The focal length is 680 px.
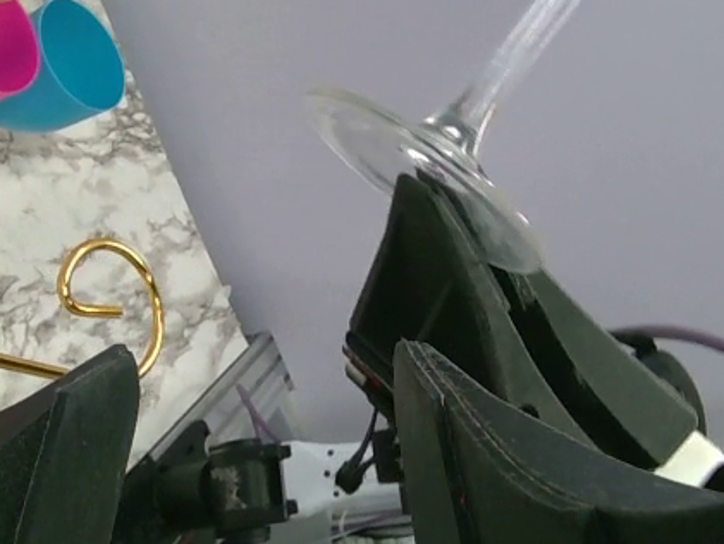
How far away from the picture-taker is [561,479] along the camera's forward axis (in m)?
0.075

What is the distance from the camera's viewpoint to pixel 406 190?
0.576ft

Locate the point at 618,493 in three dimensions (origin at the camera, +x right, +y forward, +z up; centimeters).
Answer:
(2.5, 6.8, -2.1)

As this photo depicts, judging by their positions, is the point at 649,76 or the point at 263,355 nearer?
the point at 649,76

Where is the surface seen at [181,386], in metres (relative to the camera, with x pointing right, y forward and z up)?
(-0.197, 0.720, -0.124)

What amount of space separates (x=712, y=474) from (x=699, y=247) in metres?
0.558

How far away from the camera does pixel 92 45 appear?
48.5 centimetres

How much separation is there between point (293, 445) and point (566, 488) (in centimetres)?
53.6

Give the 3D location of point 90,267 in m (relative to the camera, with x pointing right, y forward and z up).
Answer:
(-0.266, 0.637, 0.004)

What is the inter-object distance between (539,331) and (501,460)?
12.7 cm

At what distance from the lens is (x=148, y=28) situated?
2.639 feet

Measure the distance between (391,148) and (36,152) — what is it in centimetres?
54.7

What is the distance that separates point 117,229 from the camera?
2.254 feet

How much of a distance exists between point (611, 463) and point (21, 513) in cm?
7.2

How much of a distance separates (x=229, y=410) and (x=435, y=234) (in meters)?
0.647

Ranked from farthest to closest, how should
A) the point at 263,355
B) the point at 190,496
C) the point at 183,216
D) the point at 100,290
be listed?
the point at 263,355 → the point at 183,216 → the point at 100,290 → the point at 190,496

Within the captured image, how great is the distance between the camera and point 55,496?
0.091m

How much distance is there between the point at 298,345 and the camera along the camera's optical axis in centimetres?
90.4

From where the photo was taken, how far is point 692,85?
2.199ft

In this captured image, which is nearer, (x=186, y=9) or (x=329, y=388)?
(x=186, y=9)

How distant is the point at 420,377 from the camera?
0.119m

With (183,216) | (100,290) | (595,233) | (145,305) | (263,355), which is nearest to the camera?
(100,290)

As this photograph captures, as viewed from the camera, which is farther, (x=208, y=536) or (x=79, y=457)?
(x=208, y=536)
